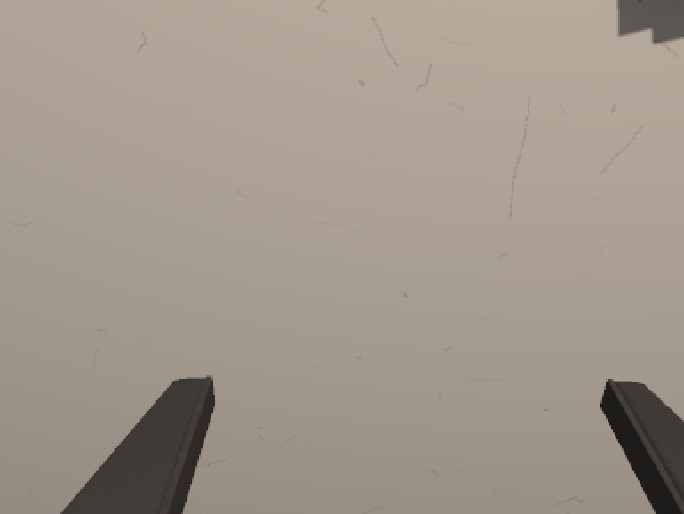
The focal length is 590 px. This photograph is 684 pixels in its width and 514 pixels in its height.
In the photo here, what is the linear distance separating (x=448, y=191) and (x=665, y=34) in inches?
3.32

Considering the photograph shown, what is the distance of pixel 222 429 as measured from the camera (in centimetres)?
25.6

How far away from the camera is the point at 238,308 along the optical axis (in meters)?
0.23

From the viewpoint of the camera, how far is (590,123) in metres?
0.19

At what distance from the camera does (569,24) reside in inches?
7.05

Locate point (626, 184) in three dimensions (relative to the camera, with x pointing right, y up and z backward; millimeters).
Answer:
(101, 26, -205)

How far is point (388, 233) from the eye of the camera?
0.21 m

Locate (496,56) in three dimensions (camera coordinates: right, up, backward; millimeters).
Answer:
(49, 64, -184)

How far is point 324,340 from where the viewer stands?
235 millimetres

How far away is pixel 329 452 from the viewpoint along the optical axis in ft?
0.86

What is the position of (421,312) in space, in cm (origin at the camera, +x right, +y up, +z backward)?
(3.1, -2.1, -22.9)

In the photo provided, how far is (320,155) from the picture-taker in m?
0.20

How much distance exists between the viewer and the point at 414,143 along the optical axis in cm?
19.7
